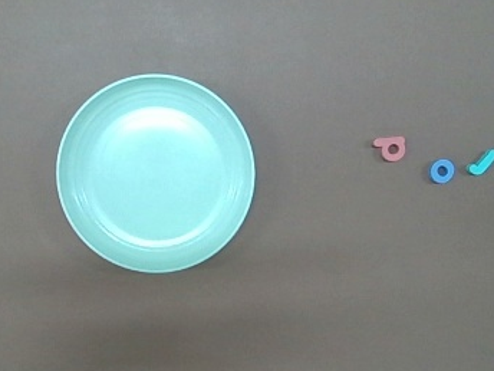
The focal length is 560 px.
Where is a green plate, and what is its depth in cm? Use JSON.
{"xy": [154, 158], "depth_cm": 57.2}
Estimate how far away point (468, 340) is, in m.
0.610
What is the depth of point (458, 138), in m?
0.577
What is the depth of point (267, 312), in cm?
60.3
